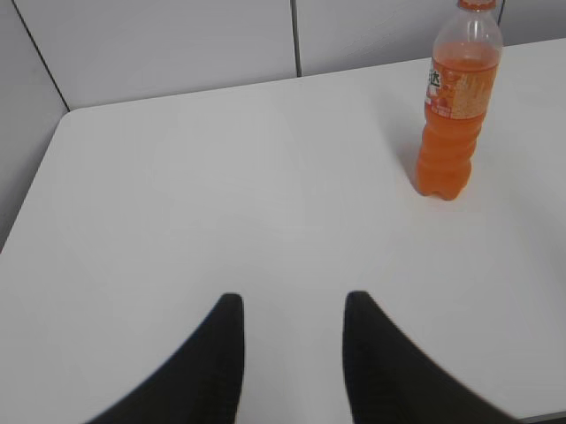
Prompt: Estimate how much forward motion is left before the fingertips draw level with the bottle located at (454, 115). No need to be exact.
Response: 33 cm or so.

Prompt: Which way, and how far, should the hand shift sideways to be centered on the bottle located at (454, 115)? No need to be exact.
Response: Something like 16 cm right.

